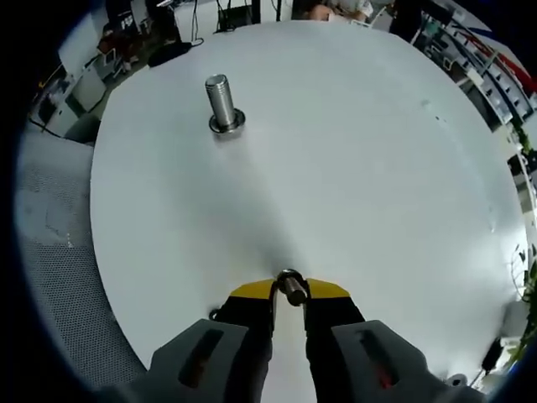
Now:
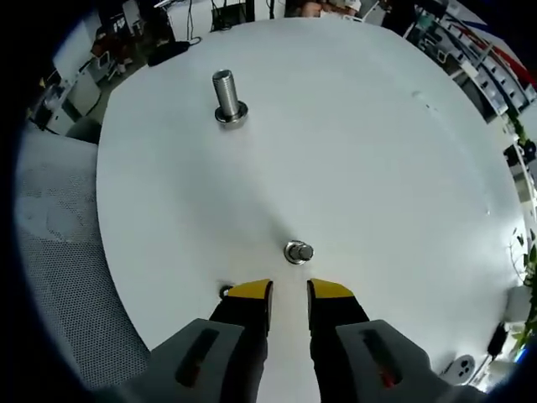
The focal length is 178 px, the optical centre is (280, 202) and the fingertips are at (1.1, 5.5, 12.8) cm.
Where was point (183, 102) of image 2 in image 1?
[179, 108]
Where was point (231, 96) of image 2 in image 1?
[226, 104]
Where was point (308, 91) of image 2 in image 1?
[310, 98]
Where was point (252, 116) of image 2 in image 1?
[249, 124]
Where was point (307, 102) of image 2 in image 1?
[309, 109]
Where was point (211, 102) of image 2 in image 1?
[206, 109]
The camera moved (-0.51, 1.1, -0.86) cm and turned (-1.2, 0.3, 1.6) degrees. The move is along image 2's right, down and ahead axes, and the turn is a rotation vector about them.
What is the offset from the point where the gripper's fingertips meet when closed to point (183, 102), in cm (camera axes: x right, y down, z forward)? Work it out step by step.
Same point in image 1: (179, 108)
Lens distortion: too large to triangulate
Estimated depth ≈ 19.7 cm
Right of the camera ≈ -14.0 cm
Down from the camera ≈ -14.3 cm
Offset = (right, down, depth) − fingertips = (-14.0, -14.3, 19.7) − (1.1, 5.5, 12.8) = (-15.1, -19.8, 6.9) cm
If I closed now, would that point be between the fingertips? no
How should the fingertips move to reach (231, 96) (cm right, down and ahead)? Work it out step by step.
Same point in image 1: (226, 104)
Lens distortion: too large to triangulate
Estimated depth ≈ 14.7 cm
Right of the camera ≈ -4.9 cm
Down from the camera ≈ -10.3 cm
Offset = (right, down, depth) − fingertips = (-4.9, -10.3, 14.7) − (1.1, 5.5, 12.8) = (-6.0, -15.8, 1.9) cm
If I closed now, would that point be between the fingertips? no
